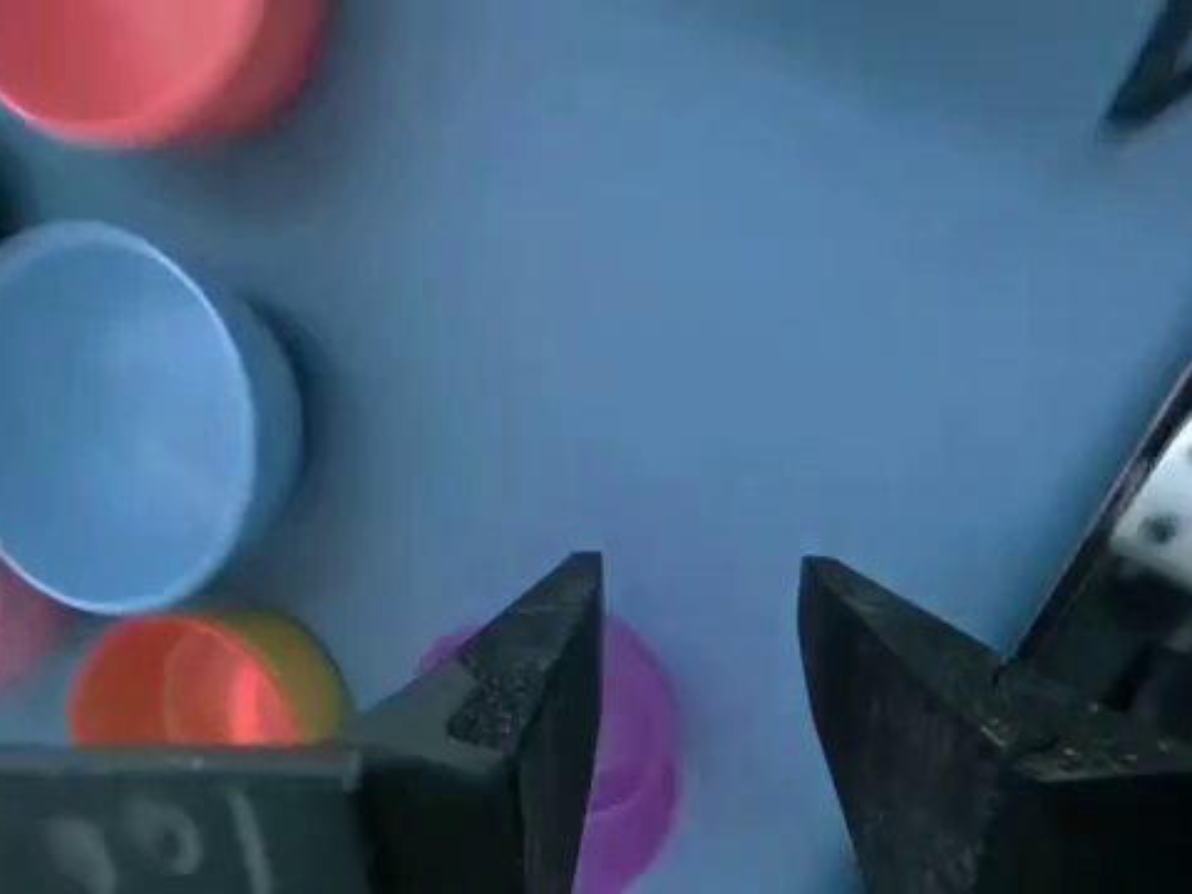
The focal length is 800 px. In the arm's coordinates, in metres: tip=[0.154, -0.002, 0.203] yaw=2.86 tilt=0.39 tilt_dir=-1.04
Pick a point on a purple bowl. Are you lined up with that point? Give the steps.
Purple bowl: pixel (634, 731)
Going straight down, the gripper lands at: (803, 453)
Error right in the image ≈ -0.061 m
Error up in the image ≈ -0.107 m
Image right, in the arm's axes = (cos(yaw), sin(yaw)) = (cos(2.86), sin(2.86)) = (-0.961, 0.278)
Image up, in the arm's axes = (-sin(yaw), cos(yaw)) = (-0.278, -0.961)
Move = error right × image right + error up × image up = -0.061 × (-0.961, 0.278) + (-0.107) × (-0.278, -0.961) = (0.088, 0.086) m
Target = tip + move = (0.154, -0.002) + (0.088, 0.086) = (0.242, 0.084) m
Length of the move = √(0.088² + 0.086²) = 0.123 m
Lined up (within 0.02 m)? 0.123 ≥ 0.02, so no
